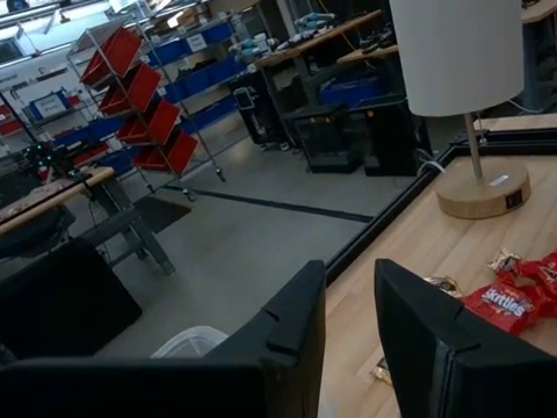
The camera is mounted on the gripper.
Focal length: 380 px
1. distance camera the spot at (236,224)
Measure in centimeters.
306.9 centimeters.
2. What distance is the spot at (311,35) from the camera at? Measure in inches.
139.6 inches.
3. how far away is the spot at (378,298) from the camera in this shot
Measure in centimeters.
9.6 centimeters.
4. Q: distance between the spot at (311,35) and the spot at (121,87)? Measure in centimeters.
179.9 centimeters.
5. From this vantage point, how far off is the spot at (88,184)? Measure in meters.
2.358 meters.
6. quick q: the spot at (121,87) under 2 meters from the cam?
No.
